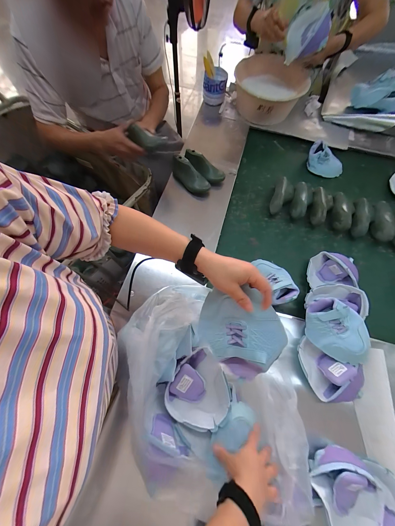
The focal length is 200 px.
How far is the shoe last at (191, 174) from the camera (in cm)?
72.2
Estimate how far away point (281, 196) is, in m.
0.71
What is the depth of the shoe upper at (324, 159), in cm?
79.0
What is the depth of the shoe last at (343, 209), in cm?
71.6
